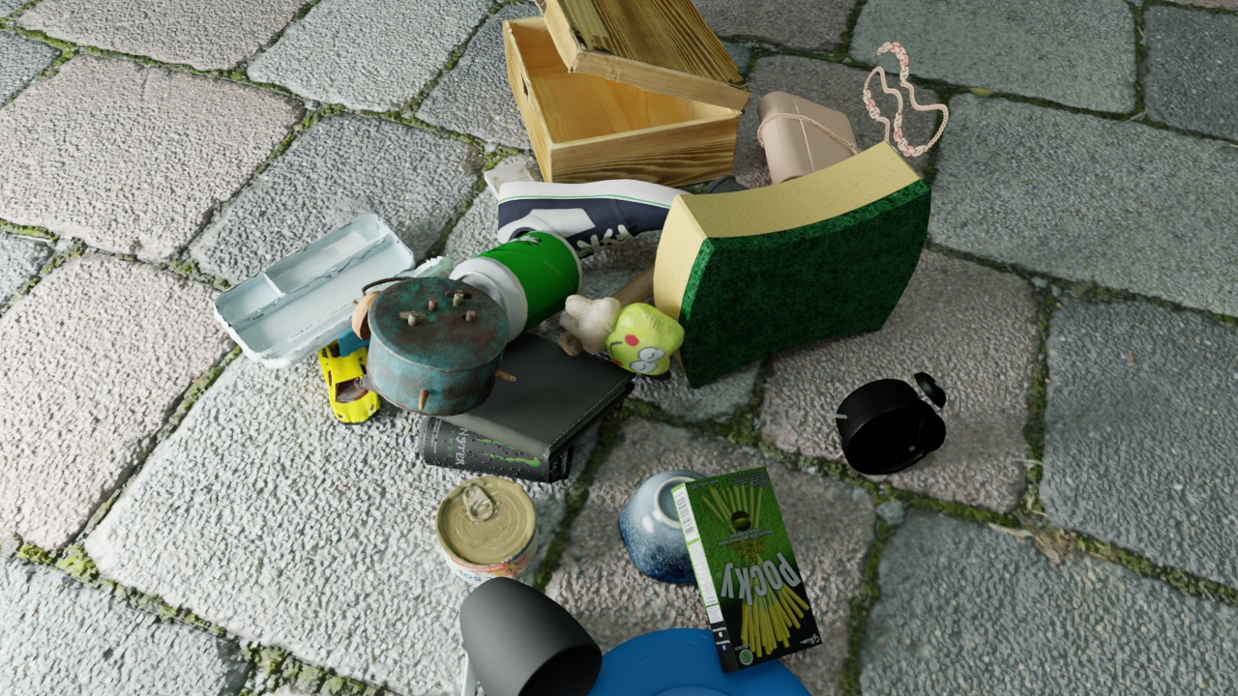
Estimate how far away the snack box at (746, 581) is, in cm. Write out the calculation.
Edge pixels: (718, 476), (773, 659)
Real size ≈ 15.5 cm
Apparent size = √((773 - 718)² + (659 - 476)²) = 191 px
Focal length ≈ 890 px
Distance from the camera = focal length × real size / apparent size = 890 × 15.5 / 191 = 72.2 cm
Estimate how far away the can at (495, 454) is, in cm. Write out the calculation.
Edge pixels: (418, 437), (571, 465)
Real size ≈ 14.2 cm
Apparent size = √((571 - 418)² + (465 - 437)²) = 156 px
Distance from the camera = focal length × real size / apparent size = 890 × 14.2 / 156 = 81.0 cm
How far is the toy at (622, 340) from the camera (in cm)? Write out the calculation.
Edge pixels: (562, 313), (679, 348)
Real size ≈ 11.4 cm
Apparent size = √((679 - 562)² + (348 - 313)²) = 122 px
Distance from the camera = focal length × real size / apparent size = 890 × 11.4 / 122 = 83.2 cm
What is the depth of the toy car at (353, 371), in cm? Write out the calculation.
Edge pixels: (338, 339), (360, 423)
Real size ≈ 8.5 cm
Apparent size = √((360 - 338)² + (423 - 339)²) = 87 px
Distance from the camera = focal length × real size / apparent size = 890 × 8.5 / 87 = 87.0 cm
